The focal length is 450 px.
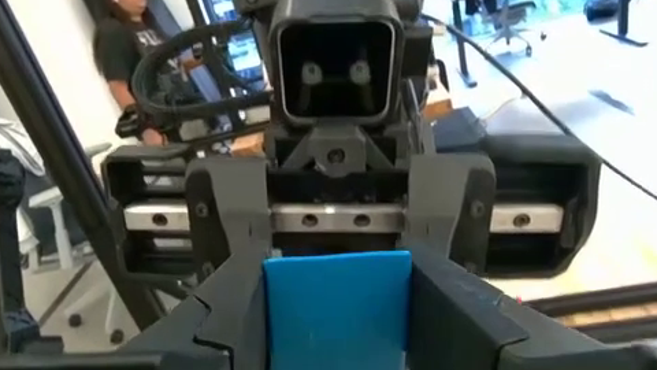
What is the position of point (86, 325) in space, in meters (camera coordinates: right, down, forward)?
(-1.353, 0.786, 2.397)

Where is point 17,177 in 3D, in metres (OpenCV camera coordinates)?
(-0.387, -0.009, 0.528)

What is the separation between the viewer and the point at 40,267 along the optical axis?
6.953 ft

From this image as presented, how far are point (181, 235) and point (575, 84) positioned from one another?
3.747 m

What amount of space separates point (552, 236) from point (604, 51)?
14.182 feet

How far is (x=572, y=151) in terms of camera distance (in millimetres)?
163

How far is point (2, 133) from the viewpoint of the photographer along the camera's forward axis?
203.5cm

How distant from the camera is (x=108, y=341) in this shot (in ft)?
7.322

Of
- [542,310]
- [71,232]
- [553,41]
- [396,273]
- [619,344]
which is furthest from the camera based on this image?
[553,41]

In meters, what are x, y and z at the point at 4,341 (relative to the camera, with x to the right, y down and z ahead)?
(-0.441, 0.214, 0.573)

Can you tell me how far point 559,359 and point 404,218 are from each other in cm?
10.1

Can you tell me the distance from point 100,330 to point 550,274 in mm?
2630

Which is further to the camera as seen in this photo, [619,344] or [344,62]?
[619,344]

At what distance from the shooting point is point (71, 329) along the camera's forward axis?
2413 millimetres

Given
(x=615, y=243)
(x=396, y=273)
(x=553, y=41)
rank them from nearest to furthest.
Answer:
(x=396, y=273), (x=615, y=243), (x=553, y=41)

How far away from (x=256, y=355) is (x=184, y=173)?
103mm

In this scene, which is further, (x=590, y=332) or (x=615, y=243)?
(x=615, y=243)

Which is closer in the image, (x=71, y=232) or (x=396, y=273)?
(x=396, y=273)

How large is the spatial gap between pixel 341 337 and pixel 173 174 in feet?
0.339

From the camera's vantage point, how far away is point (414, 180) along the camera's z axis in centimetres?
14.8

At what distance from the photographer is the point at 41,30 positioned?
11.682 feet

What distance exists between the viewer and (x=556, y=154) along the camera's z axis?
0.537 feet

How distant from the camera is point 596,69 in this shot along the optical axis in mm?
3501
